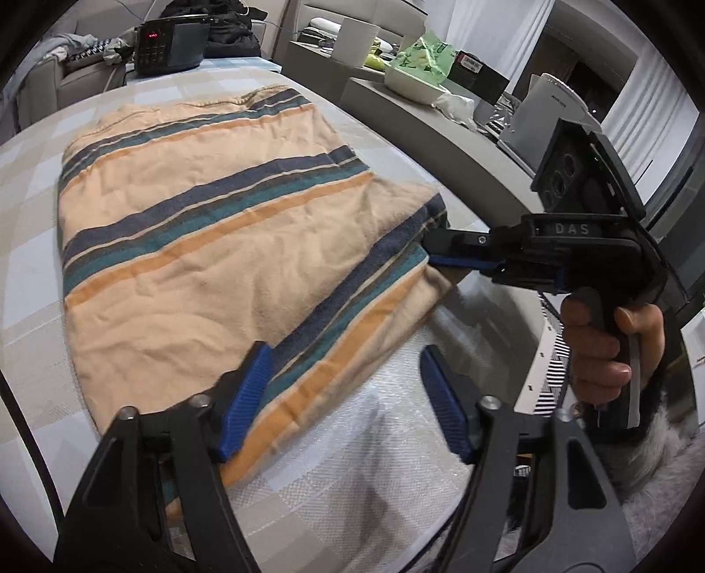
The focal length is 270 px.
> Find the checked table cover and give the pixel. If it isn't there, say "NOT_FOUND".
(352, 475)
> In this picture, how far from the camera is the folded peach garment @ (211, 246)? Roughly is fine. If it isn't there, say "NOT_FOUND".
The folded peach garment @ (211, 246) sits about 5 inches away.
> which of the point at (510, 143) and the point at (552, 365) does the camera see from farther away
The point at (552, 365).
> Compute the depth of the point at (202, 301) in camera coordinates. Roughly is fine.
Close to 5 inches.
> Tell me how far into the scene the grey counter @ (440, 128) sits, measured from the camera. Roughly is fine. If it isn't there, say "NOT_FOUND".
14 inches, roughly.
